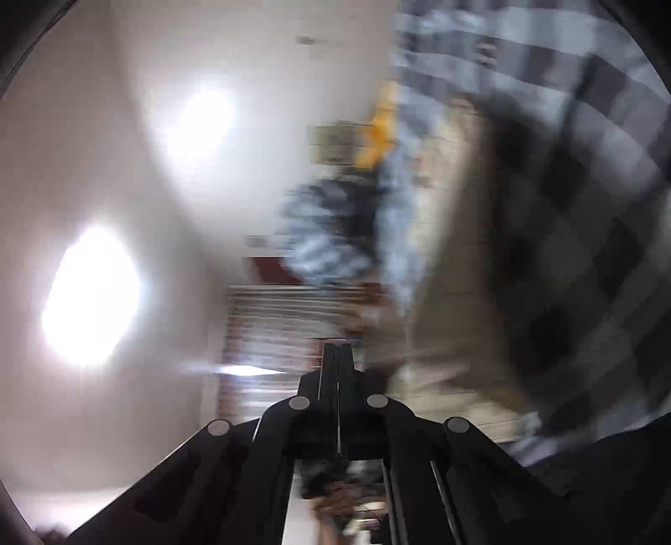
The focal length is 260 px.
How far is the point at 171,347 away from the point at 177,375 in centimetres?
39.5

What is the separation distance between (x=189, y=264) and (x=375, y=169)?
9.478 feet

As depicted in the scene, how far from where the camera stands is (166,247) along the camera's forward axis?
2.550 meters

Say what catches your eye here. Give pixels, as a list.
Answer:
- checked sheet [587,168]
- cream garment [453,268]

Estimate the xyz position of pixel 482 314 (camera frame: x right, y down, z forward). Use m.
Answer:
(0.226, 0.044, 0.352)

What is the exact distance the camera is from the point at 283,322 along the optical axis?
3881 millimetres

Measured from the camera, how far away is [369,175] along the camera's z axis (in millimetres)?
1107

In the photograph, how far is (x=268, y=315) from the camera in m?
3.923

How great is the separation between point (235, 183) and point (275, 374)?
260.9 cm

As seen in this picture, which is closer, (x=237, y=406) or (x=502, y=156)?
(x=502, y=156)

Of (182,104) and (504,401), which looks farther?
(182,104)

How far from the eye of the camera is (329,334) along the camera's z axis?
3.823m

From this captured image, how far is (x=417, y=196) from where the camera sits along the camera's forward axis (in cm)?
62.2

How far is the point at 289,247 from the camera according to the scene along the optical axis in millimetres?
1942

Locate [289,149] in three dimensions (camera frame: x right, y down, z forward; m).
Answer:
(-0.422, -1.232, 2.082)

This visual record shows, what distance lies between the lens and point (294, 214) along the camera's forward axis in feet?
5.953

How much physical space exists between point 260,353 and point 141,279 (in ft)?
6.735

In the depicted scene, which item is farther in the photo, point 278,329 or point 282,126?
point 278,329
